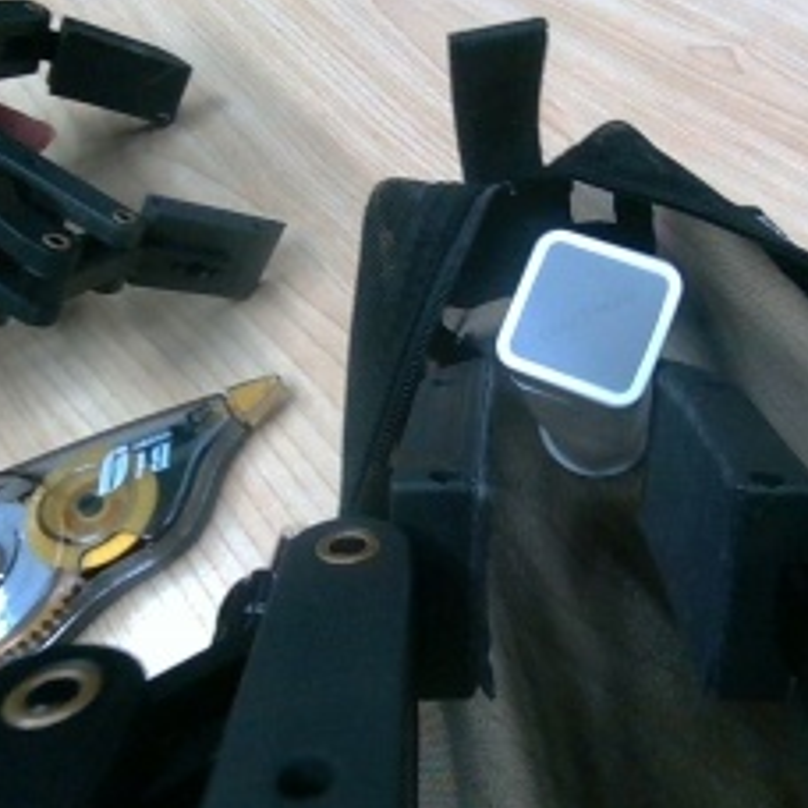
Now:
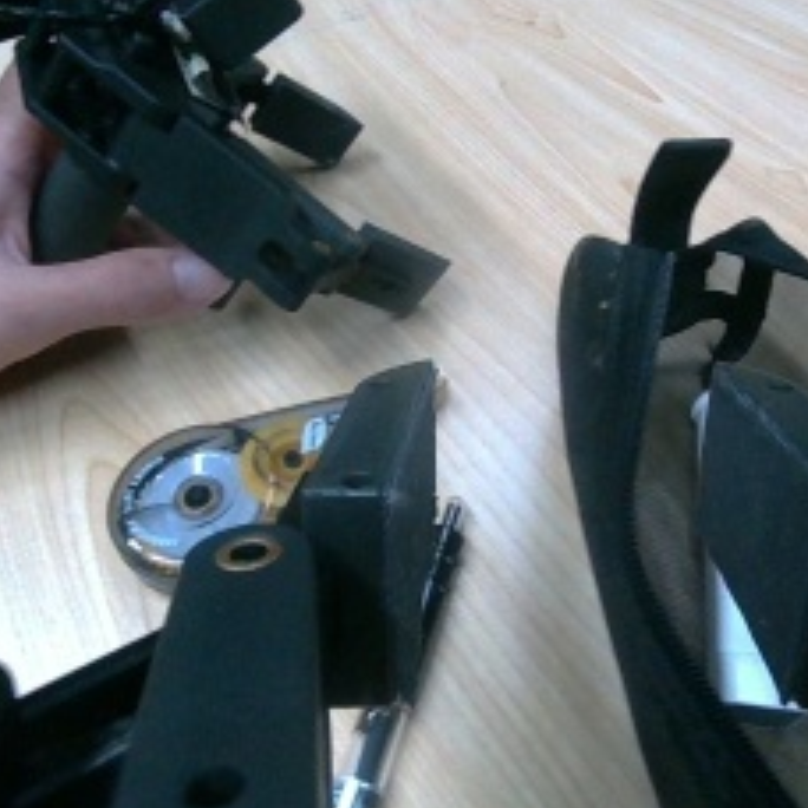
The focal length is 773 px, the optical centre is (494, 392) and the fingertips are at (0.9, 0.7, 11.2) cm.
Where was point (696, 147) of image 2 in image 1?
[503, 35]
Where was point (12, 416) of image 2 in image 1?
out of view
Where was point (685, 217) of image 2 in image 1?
[529, 132]
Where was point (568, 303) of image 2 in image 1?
[365, 267]
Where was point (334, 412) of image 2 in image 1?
[142, 437]
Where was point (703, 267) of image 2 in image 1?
[565, 194]
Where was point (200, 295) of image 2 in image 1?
out of view
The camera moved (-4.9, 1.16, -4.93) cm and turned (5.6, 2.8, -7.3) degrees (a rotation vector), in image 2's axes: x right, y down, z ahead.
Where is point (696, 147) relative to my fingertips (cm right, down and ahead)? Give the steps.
In image 1: (503, 35)
Lens distortion: small
Without the rotation = (503, 35) rotated by (-5.6, -2.8, 7.3) degrees = (505, 124)
Shift in x = 505 - 696 = -191 px
Pixels from centre = 505 - 494 = 11 px
Depth = (focal length * move right - pixels from centre * move ahead) / shift = (773 * (-4.9) - 11 * (-4.93)) / (-191) = (-3787.7 - (-54.23)) / (-191) = -3733.47 / (-191) = 19.5 cm
Right of the camera = (x - centre x) * depth / focal length = (696 - 494) * 19.5 / 773 = 5.1 cm
Down from the camera = (y - centre y) * depth / focal length = (147 - 392) * 19.5 / 773 = -6.2 cm
From the fingertips = (right, down, depth) - fingertips = (5.1, -6.2, 19.5) - (0.9, 0.7, 11.2) = (4.2, -6.9, 8.3) cm
If I closed now, would that point be between the fingertips? no
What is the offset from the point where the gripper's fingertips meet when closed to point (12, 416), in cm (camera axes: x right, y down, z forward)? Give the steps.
In image 1: out of view, so can't triangulate
Depth by eye ~ 24.5 cm
Right of the camera = (x - centre x) * depth / focal length = (12 - 494) * 24.5 / 773 = -15.3 cm
Down from the camera = (y - centre y) * depth / focal length = (416 - 392) * 24.5 / 773 = 0.8 cm
From the fingertips = (right, down, depth) - fingertips = (-15.3, 0.8, 24.5) - (0.9, 0.7, 11.2) = (-16.2, 0.1, 13.3) cm
If I closed now, would that point be between the fingertips? no
